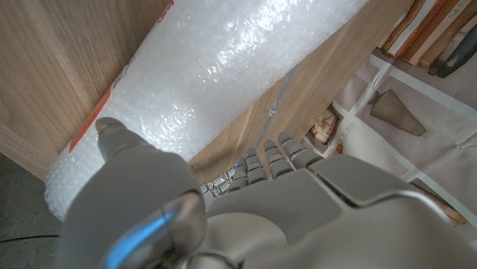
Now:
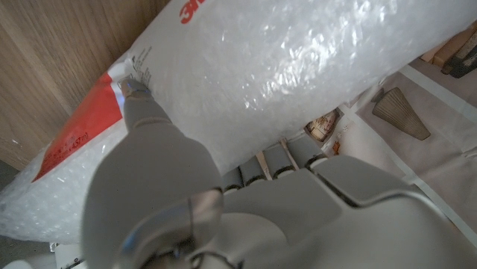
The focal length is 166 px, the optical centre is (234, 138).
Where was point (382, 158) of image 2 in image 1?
[384, 155]
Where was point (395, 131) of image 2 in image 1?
[393, 130]
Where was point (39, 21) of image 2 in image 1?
[93, 68]
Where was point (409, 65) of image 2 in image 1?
[398, 69]
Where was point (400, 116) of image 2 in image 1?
[396, 116]
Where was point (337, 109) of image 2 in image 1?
[337, 113]
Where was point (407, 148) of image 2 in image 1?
[406, 144]
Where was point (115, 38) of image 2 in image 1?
hidden
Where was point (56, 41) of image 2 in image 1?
[102, 81]
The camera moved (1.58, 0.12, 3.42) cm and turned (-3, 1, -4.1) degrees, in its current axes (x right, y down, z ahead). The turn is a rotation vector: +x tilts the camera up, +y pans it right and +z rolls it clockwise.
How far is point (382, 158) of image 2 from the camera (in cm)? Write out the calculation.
In image 1: (384, 155)
Lens distortion: small
Corrected for the turn = (384, 155) rotated by (3, -1, 4.1) degrees = (377, 156)
Shift in x = 377 - 382 = -5 px, too small to triangulate
Depth ≈ 45.1 cm
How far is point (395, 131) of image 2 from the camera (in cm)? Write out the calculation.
In image 1: (393, 130)
Lens distortion: small
Corrected for the turn = (393, 130) rotated by (3, -1, 4.1) degrees = (388, 133)
Shift in x = 388 - 395 = -7 px, too small to triangulate
Depth ≈ 41.5 cm
